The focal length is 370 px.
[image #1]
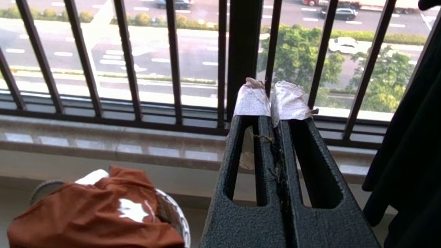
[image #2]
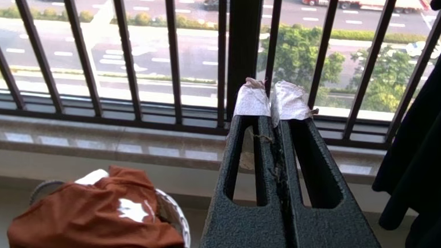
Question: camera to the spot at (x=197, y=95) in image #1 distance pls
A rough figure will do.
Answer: 1.15 meters

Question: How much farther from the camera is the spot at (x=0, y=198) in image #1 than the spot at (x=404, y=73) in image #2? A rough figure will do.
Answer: 0.38 meters

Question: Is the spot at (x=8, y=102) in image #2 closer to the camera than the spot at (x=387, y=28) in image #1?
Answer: no

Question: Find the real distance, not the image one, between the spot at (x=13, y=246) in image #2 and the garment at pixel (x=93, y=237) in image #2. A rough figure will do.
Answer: 0.18 meters

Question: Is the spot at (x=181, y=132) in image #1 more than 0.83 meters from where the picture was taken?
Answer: yes

